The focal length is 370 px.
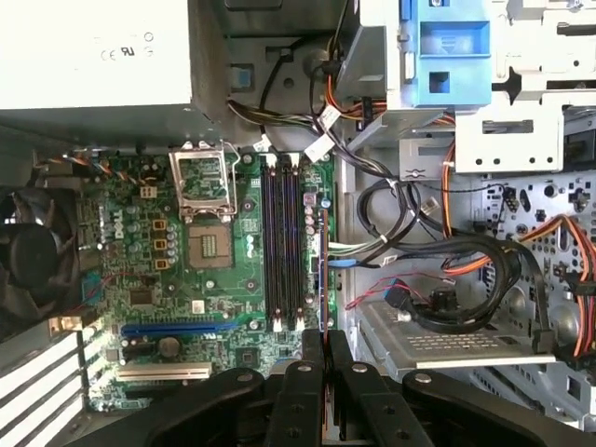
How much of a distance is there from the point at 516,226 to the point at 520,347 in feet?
0.37

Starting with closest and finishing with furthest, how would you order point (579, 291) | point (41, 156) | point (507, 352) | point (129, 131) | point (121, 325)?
point (579, 291) → point (507, 352) → point (129, 131) → point (41, 156) → point (121, 325)

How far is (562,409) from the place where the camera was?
9.36 inches

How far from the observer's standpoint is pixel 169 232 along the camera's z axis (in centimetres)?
34.3

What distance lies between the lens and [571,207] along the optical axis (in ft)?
0.82

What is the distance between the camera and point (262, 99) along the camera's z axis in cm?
34.3

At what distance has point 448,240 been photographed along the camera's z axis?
0.30 metres

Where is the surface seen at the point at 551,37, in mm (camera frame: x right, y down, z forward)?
(138, -103, 199)

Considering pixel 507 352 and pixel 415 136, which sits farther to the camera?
pixel 415 136

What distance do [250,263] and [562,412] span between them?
0.850 feet

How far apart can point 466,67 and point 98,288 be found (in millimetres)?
346

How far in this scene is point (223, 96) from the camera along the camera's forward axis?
0.992 feet

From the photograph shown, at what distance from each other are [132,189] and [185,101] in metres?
0.17

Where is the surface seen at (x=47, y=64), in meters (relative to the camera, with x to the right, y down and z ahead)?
(-0.133, -0.086, 0.193)

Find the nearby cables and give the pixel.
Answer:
(472, 266)

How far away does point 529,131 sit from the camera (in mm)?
202

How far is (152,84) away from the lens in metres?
0.20

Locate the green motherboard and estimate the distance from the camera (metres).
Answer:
(159, 266), 0.344 metres

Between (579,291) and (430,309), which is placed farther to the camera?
(430,309)
